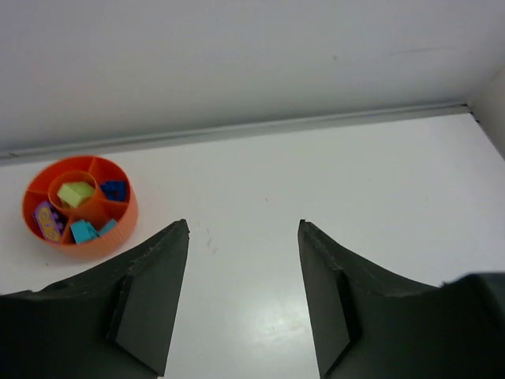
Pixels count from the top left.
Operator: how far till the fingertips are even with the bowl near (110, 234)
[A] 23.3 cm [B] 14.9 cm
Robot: [B] 14.9 cm
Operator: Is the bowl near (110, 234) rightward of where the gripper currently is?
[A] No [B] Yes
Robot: [A] No
